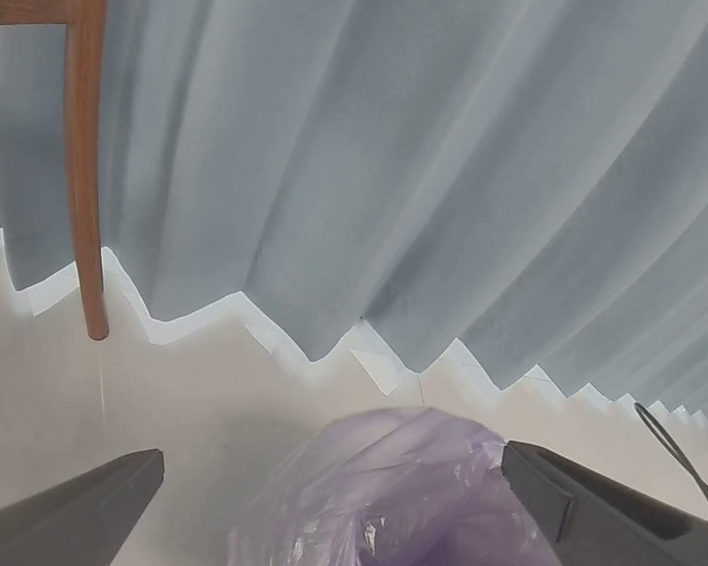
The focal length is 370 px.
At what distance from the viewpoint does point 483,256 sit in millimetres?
437

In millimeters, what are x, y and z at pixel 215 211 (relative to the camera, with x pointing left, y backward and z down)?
(147, -370, -76)

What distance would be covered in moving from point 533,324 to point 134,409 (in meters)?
0.582

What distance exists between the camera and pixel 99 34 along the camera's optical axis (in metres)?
0.180

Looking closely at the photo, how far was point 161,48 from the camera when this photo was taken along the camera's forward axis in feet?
0.877

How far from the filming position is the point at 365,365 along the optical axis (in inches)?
22.51

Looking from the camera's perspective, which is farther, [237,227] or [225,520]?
[237,227]

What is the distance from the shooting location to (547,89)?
0.325 m

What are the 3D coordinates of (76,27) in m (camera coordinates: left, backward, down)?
(0.174, -0.163, -0.164)

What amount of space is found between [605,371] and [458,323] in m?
0.507

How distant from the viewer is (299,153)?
38.7 cm

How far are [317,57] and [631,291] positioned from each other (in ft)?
2.063

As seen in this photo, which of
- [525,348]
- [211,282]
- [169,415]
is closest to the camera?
[169,415]

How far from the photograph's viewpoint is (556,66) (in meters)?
0.311

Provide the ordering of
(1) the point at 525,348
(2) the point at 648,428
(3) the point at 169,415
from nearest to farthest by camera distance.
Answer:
(3) the point at 169,415
(1) the point at 525,348
(2) the point at 648,428

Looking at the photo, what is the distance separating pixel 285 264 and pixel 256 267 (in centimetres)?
6.0

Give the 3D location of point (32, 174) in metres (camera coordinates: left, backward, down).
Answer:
(0.332, -0.289, -0.112)

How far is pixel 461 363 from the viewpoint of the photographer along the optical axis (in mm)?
664

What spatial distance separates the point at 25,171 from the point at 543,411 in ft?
2.940

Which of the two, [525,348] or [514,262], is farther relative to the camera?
[525,348]

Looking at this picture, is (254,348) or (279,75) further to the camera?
(254,348)

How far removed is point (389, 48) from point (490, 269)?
27.5 cm

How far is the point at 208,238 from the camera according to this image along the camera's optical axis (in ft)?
1.292
